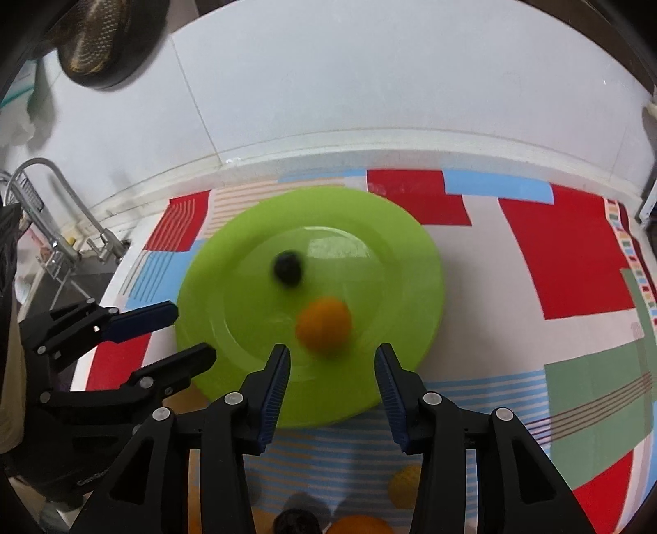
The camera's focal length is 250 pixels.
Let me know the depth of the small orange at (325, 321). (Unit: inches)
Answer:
5.8 in
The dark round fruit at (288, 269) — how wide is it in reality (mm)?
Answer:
23 mm
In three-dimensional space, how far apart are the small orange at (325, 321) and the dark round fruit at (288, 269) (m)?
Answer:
0.064 m
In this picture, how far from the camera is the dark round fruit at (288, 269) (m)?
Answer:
0.193 m
